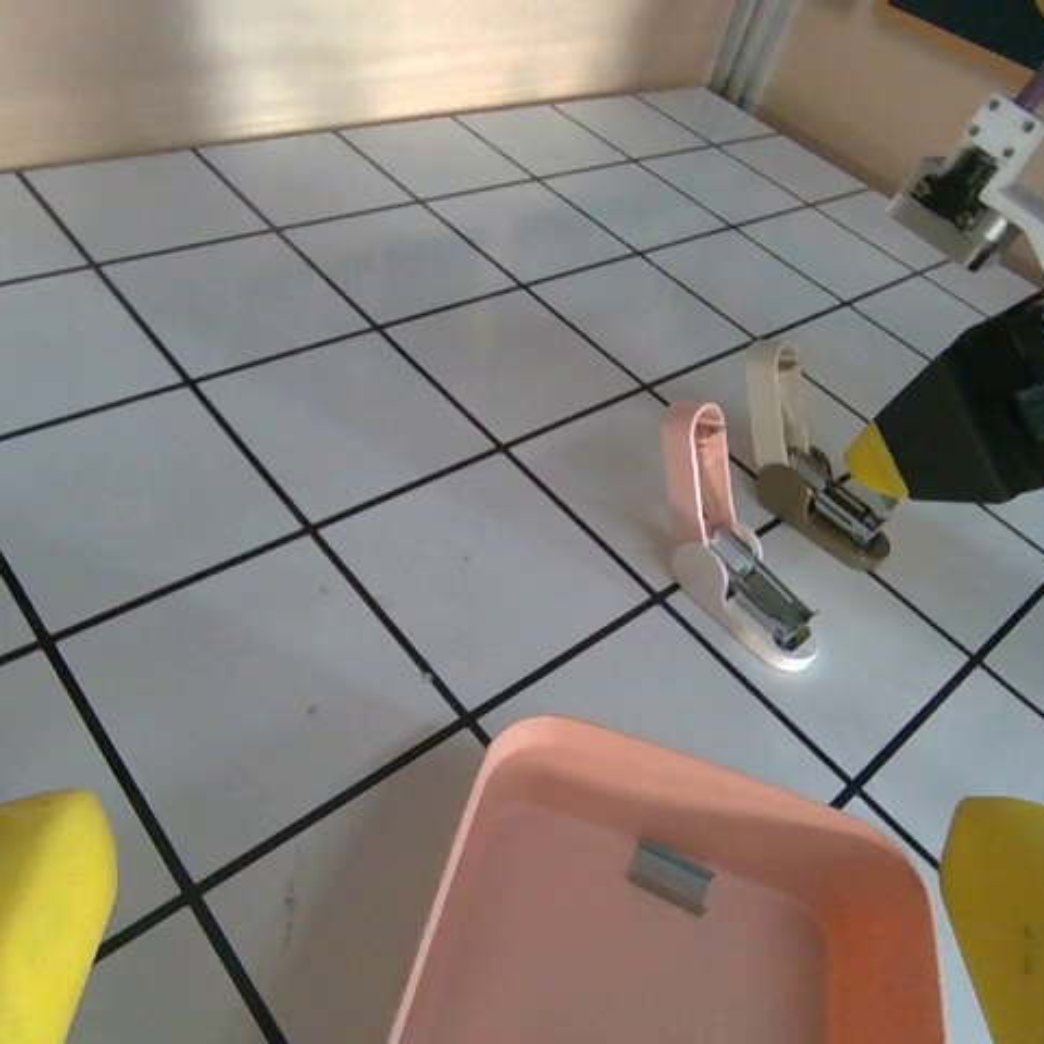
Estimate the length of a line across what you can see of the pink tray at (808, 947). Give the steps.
Actual size ~ 13.6 cm
Edge pixels: (442, 880), (918, 880)
Size in the image = 918 - 442 = 476 px
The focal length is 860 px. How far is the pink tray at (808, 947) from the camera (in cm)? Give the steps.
Distance = focal length * actual size / size in the image = 860 * 13.6 / 476 = 24.6 cm
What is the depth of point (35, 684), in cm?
27.0
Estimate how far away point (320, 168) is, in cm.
53.3
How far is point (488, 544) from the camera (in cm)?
35.0
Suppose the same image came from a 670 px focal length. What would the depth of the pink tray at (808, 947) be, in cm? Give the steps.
Distance = focal length * actual size / size in the image = 670 * 13.6 / 476 = 19.1 cm
